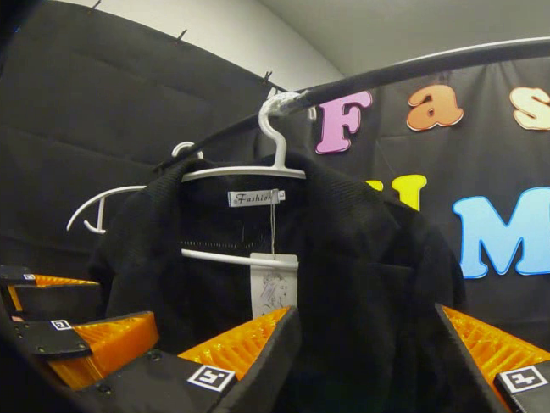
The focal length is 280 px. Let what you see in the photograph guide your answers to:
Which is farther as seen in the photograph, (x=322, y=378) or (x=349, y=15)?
(x=349, y=15)

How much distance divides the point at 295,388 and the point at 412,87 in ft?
3.890

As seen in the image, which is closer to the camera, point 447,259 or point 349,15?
point 447,259

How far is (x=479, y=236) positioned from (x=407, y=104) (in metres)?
0.660

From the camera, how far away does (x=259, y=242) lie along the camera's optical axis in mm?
276

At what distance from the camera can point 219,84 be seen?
119.8 cm

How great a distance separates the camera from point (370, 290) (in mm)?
227

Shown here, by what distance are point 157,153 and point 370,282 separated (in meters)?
1.008

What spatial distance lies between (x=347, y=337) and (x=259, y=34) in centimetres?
251.6

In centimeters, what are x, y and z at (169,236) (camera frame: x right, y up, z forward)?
(-10.7, -3.3, 25.6)

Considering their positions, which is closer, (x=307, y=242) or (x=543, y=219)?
(x=307, y=242)

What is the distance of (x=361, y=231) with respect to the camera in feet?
0.775

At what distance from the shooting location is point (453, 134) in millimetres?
757

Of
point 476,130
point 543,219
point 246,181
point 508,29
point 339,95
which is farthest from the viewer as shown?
point 508,29

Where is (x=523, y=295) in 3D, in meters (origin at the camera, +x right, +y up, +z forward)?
(0.657, -0.310, 0.482)

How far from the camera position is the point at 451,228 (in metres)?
0.697

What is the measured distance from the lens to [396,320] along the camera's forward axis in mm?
222

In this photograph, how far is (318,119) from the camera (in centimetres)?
117.5

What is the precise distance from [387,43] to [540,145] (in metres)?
2.085

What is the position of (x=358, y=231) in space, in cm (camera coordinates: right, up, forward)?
(7.5, -2.6, 23.7)

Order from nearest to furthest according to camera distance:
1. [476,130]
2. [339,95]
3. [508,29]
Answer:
[339,95], [476,130], [508,29]

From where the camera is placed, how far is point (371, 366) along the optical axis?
0.706ft

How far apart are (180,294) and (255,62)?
2272 mm
